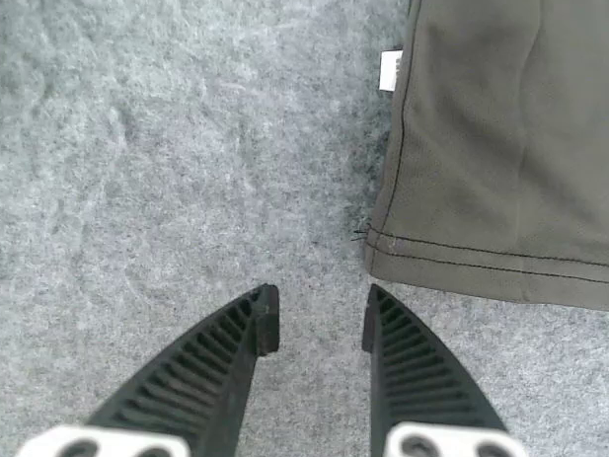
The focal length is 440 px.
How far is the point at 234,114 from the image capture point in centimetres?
17.9

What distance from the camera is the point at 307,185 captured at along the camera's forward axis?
18.7 cm

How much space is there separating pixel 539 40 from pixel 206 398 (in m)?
0.166

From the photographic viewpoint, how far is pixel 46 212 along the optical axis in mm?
182

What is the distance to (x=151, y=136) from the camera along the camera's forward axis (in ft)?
0.587

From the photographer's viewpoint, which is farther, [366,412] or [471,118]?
[366,412]

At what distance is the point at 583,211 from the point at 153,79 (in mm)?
179

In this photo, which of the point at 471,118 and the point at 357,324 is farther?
the point at 357,324

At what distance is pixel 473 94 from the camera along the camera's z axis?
0.538 ft

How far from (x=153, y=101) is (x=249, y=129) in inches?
1.52

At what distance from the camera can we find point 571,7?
6.45 inches

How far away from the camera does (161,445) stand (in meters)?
0.074

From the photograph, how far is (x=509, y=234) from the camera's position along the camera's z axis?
0.567ft

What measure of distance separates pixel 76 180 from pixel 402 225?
13.0 cm

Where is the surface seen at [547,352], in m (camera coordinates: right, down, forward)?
(0.115, 0.059, 0.210)

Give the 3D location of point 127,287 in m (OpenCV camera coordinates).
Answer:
(-0.075, 0.025, 0.190)
